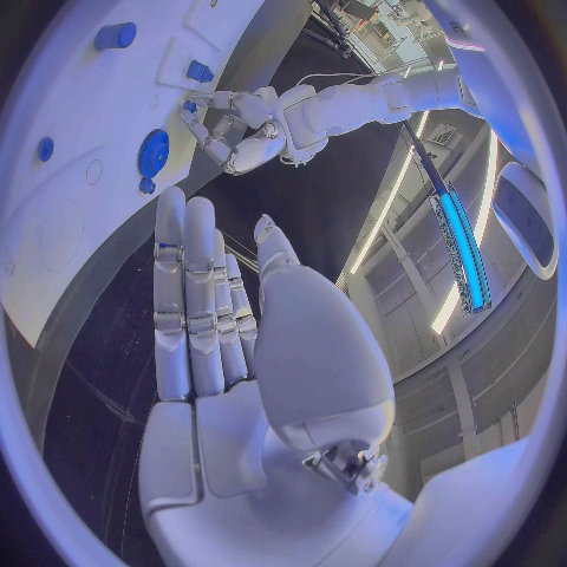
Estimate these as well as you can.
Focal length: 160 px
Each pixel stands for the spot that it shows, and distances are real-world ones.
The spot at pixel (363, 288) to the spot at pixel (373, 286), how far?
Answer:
0.39 metres
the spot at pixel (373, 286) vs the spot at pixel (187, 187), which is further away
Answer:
the spot at pixel (373, 286)
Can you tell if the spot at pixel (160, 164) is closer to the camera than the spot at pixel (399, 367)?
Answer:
yes
